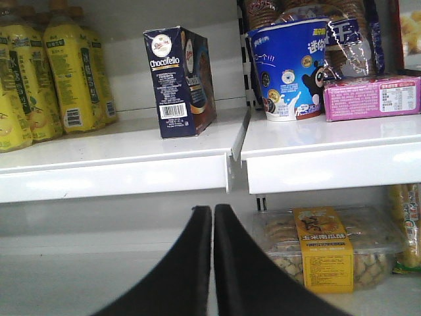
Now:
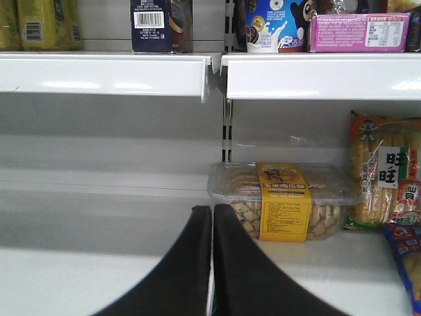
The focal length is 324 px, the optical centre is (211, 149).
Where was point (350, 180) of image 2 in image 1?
[392, 222]
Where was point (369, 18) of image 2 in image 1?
[380, 86]
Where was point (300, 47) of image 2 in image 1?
[318, 111]
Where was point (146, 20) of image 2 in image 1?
[170, 112]
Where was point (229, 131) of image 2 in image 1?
hidden
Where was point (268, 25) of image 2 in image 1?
[283, 97]
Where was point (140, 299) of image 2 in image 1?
on the gripper
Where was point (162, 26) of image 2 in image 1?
[185, 115]
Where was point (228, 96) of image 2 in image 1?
[250, 191]
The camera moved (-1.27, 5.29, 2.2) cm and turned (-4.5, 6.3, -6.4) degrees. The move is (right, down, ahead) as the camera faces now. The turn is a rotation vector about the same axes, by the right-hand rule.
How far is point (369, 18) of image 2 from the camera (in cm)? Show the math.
Match in image 1: (380, 86)
Lens distortion: small
Without the rotation = (380, 86) rotated by (4.5, -6.3, 6.4) degrees = (346, 80)
Shift in y = 80 - 18 = 62 px
Pixels from centre = 80 - 149 = -69 px
Depth = (focal length × move down - pixels from centre × move ahead) / shift = (324 × 5.29 - (-69) × 2.2) / 62 = (1713.96 - (-151.8)) / 62 = 1865.76 / 62 = 30.1 cm
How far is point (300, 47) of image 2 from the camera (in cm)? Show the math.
Match in image 1: (318, 111)
Lens distortion: small
Without the rotation = (318, 111) rotated by (4.5, -6.3, 6.4) degrees = (286, 97)
Shift in y = 97 - 47 = 50 px
Pixels from centre = 97 - 149 = -52 px
Depth = (focal length × move down - pixels from centre × move ahead) / shift = (324 × 5.29 - (-52) × 2.2) / 50 = (1713.96 - (-114.4)) / 50 = 1828.36 / 50 = 36.6 cm
